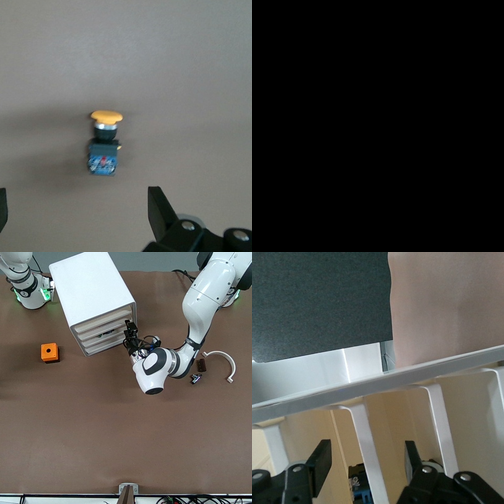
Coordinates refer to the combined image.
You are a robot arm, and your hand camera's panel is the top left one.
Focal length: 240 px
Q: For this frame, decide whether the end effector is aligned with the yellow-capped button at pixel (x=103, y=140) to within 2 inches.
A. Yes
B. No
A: A. Yes
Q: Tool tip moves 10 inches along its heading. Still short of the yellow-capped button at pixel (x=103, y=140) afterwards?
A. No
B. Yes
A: A. No
